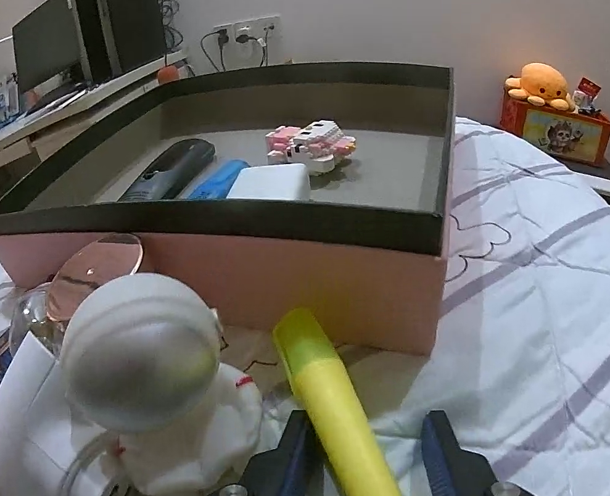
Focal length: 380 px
Which one is deeper in the image, the spot at pixel [502, 190] or the spot at pixel [123, 463]?
spot at pixel [502, 190]

How far apart are the spot at pixel [502, 190] and the spot at pixel [123, 463] in real space, point to point? I need it in inches. Digits only.
9.3

Which of the two, the spot at pixel [497, 248] or the spot at pixel [552, 169], is further from the camera?
spot at pixel [552, 169]

